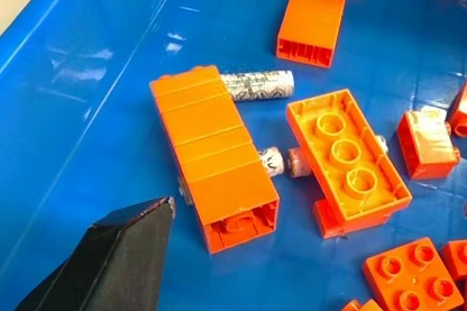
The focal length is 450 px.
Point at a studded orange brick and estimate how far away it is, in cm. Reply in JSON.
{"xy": [348, 157], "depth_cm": 17.5}
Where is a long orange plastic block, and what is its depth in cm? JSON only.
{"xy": [213, 154], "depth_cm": 16.3}
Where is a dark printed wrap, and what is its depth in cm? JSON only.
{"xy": [256, 85], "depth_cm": 20.1}
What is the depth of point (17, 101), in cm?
15.0
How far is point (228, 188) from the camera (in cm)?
15.7
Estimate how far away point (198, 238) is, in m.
0.173
